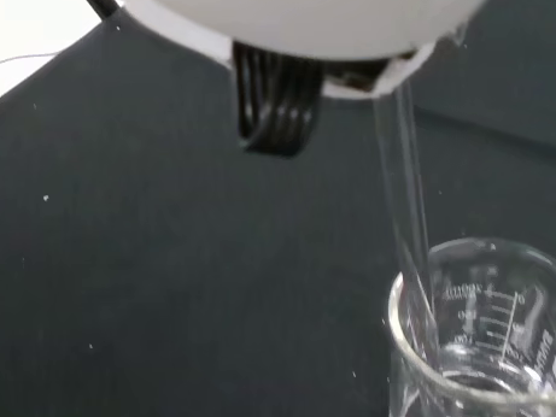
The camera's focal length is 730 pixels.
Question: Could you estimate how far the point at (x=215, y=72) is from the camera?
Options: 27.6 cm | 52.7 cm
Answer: 52.7 cm

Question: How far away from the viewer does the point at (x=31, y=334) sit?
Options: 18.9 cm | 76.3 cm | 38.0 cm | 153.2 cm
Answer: 38.0 cm

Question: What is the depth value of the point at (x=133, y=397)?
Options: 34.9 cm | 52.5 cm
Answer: 34.9 cm

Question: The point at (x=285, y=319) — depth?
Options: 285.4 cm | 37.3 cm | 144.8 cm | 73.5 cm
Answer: 37.3 cm

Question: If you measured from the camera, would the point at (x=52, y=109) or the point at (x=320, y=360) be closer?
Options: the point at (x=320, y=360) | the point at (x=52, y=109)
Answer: the point at (x=320, y=360)

